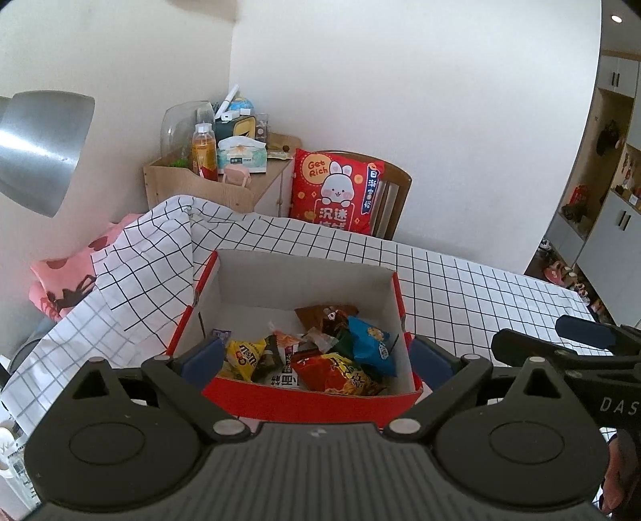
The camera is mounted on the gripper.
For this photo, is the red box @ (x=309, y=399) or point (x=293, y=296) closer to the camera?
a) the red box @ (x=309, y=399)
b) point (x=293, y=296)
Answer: a
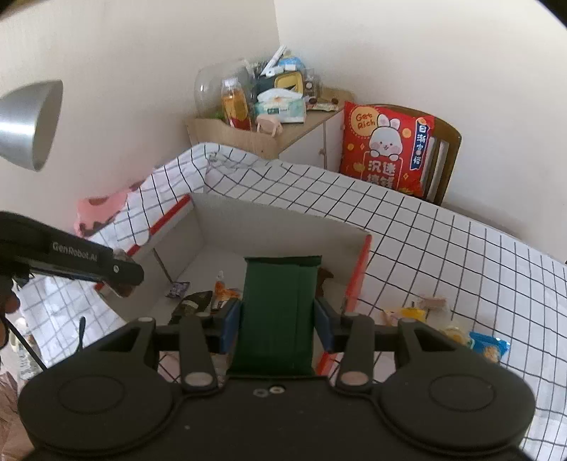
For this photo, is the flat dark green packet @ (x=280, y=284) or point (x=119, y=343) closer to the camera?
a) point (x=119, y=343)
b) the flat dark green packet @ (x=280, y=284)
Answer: a
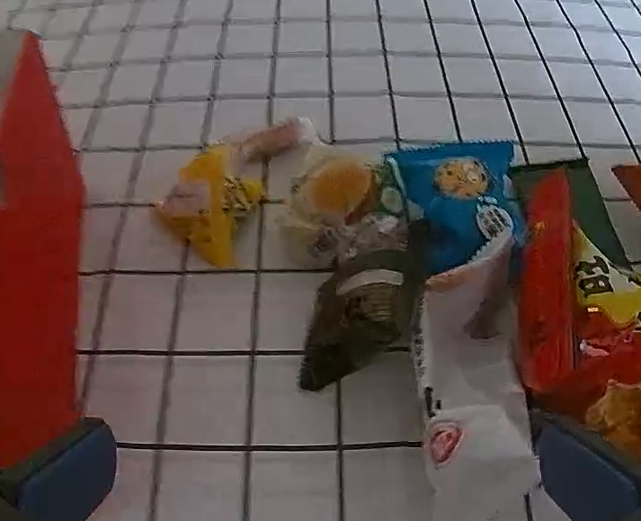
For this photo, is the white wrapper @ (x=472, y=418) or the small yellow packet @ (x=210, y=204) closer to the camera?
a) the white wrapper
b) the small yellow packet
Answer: a
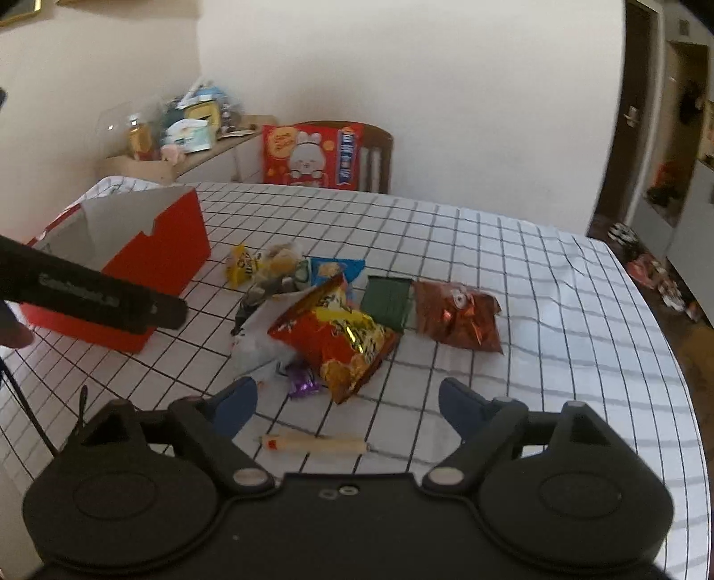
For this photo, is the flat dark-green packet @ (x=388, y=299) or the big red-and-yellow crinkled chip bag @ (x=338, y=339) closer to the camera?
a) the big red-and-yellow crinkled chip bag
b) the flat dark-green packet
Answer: a
